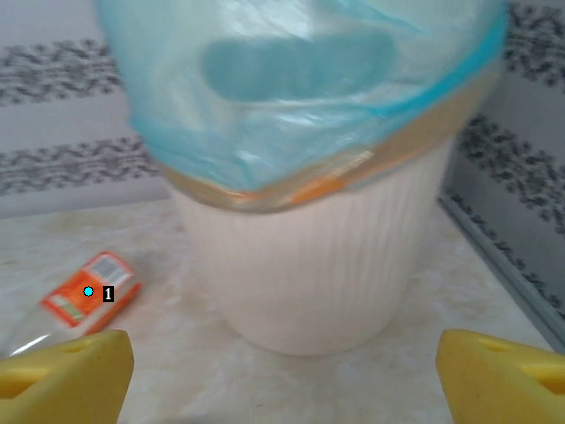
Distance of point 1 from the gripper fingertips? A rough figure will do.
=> approx. 12 inches
